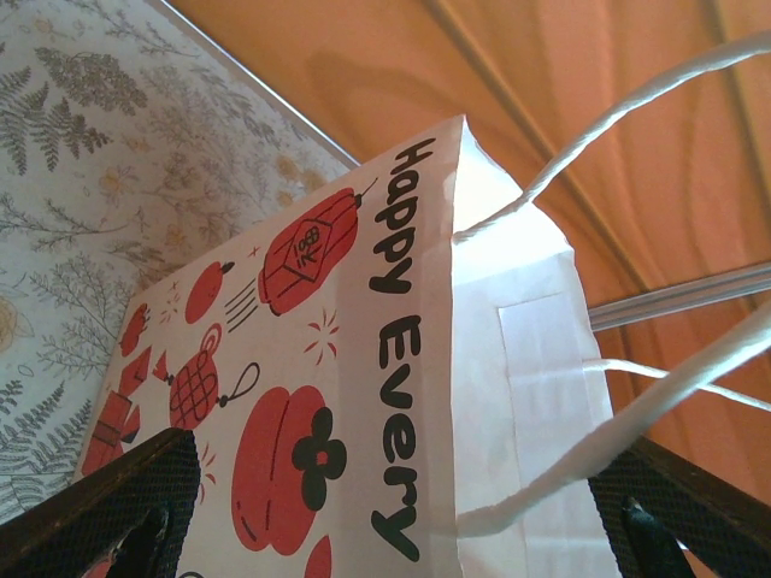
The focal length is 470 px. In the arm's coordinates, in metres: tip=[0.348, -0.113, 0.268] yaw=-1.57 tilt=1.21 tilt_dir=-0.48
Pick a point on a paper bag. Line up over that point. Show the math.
Paper bag: pixel (352, 364)
Spot straight below the gripper: (4, 513)
Gap right in the image ≈ 0.022 m
Gap up in the image ≈ 0.033 m
Image right, in the arm's axes = (cos(yaw), sin(yaw)) = (cos(-1.57), sin(-1.57)) = (0.001, -1.000)
Image up, in the arm's axes = (-sin(yaw), cos(yaw)) = (1.000, 0.001)
Move = gap right * image right + gap up * image up = 0.022 * (0.001, -1.000) + 0.033 * (1.000, 0.001) = (0.033, -0.022) m
New position = tip + move = (0.348, -0.113) + (0.033, -0.022) = (0.381, -0.135) m
Distance to move = sqrt(0.033^2 + (-0.022)^2) = 0.040 m
Already lined up (within 0.02 m)? 0.040 >= 0.02, so no
